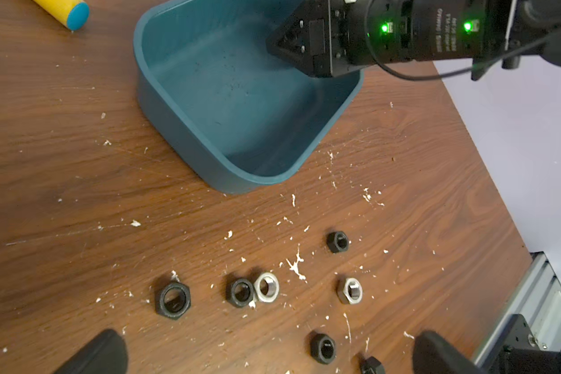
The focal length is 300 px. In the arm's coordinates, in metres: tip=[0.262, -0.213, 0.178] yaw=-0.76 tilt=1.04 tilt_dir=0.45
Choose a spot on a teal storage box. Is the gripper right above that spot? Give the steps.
Teal storage box: pixel (242, 114)
Going straight down, the gripper lands at: (152, 333)
Offset right in the picture ≈ 0.060 m
Offset up in the picture ≈ 0.195 m
Picture right, in the arm's axes = (cos(yaw), sin(yaw)) = (cos(-0.76), sin(-0.76)) = (0.725, -0.689)
Picture up, in the arm's axes = (-sin(yaw), cos(yaw)) = (0.689, 0.725)
Move = offset right × picture right + offset up × picture up = 0.060 × (0.725, -0.689) + 0.195 × (0.689, 0.725) = (0.178, 0.100) m
Target = tip + move = (0.262, -0.213) + (0.178, 0.100) = (0.440, -0.113) m
Distance to move = √(0.178² + 0.100²) = 0.204 m
Lined up (within 0.02 m)? 0.204 ≥ 0.02, so no
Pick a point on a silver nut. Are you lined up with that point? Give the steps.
Silver nut: pixel (349, 290)
Going straight down, the gripper lands at: (152, 333)
Offset right in the picture ≈ 0.195 m
Offset up in the picture ≈ 0.036 m
Picture right, in the arm's axes = (cos(yaw), sin(yaw)) = (cos(-0.76), sin(-0.76)) = (0.725, -0.689)
Picture up, in the arm's axes = (-sin(yaw), cos(yaw)) = (0.689, 0.725)
Move = offset right × picture right + offset up × picture up = 0.195 × (0.725, -0.689) + 0.036 × (0.689, 0.725) = (0.166, -0.108) m
Target = tip + move = (0.262, -0.213) + (0.166, -0.108) = (0.428, -0.321) m
Distance to move = √(0.166² + (-0.108)²) = 0.198 m
Lined up (within 0.02 m)? 0.198 ≥ 0.02, so no
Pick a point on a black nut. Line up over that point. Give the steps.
Black nut: pixel (373, 372)
Going straight down, the gripper lands at: (152, 333)
Offset right in the picture ≈ 0.201 m
Offset up in the picture ≈ -0.031 m
Picture right, in the arm's axes = (cos(yaw), sin(yaw)) = (cos(-0.76), sin(-0.76)) = (0.725, -0.689)
Picture up, in the arm's axes = (-sin(yaw), cos(yaw)) = (0.689, 0.725)
Move = offset right × picture right + offset up × picture up = 0.201 × (0.725, -0.689) + (-0.031) × (0.689, 0.725) = (0.124, -0.161) m
Target = tip + move = (0.262, -0.213) + (0.124, -0.161) = (0.386, -0.374) m
Distance to move = √(0.124² + (-0.161)²) = 0.203 m
Lined up already (within 0.02 m)? 0.203 ≥ 0.02, so no
